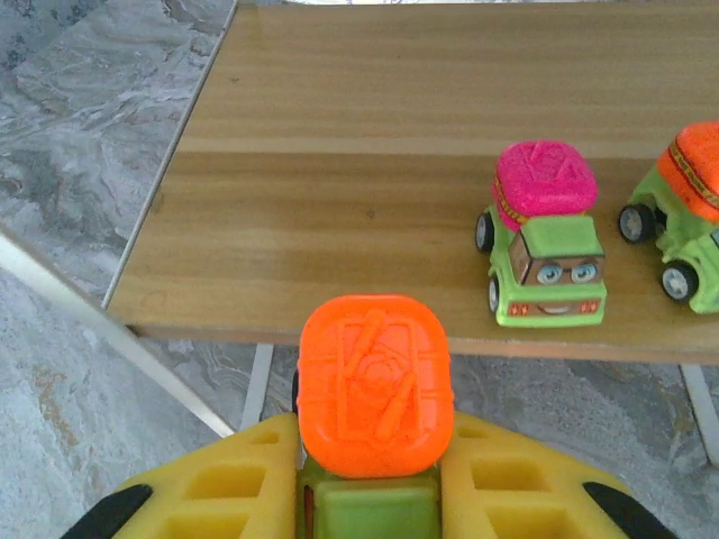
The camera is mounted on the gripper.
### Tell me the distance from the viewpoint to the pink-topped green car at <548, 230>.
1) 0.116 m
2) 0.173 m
1) 0.116 m

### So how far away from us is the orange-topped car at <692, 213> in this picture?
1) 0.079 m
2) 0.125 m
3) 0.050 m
2) 0.125 m

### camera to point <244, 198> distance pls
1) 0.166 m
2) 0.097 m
1) 0.166 m

